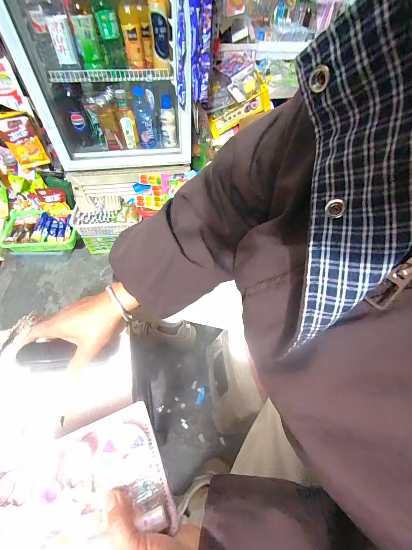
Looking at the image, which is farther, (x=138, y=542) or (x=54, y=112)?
(x=54, y=112)

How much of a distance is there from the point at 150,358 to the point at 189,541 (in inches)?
22.50

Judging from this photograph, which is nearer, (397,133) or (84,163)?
(397,133)

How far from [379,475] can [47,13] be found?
115.0 cm

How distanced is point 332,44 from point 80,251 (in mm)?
1037

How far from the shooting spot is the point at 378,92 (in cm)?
10.9

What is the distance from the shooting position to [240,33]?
100.8cm

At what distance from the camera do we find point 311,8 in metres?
1.116

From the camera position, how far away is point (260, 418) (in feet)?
1.296

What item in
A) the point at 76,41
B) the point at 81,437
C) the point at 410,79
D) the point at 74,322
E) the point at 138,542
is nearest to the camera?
the point at 410,79

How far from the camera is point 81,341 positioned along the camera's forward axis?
0.296 meters

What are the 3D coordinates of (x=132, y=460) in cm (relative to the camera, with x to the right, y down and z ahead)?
(-8.4, 20.8, 25.6)

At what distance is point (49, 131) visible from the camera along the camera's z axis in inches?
30.84

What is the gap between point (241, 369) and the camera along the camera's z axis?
1.583 ft

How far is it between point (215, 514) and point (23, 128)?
1.169 m

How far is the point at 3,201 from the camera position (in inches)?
35.19

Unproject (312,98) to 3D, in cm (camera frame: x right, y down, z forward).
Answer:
(5.9, -9.9, 12.7)

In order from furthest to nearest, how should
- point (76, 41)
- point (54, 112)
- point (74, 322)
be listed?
point (54, 112) > point (76, 41) > point (74, 322)

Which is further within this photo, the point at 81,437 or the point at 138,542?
the point at 81,437

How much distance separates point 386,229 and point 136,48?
0.991m

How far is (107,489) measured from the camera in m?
0.236

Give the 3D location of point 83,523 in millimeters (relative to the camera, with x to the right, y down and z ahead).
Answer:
(-118, 238, 217)

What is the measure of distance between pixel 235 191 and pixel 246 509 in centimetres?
31.1
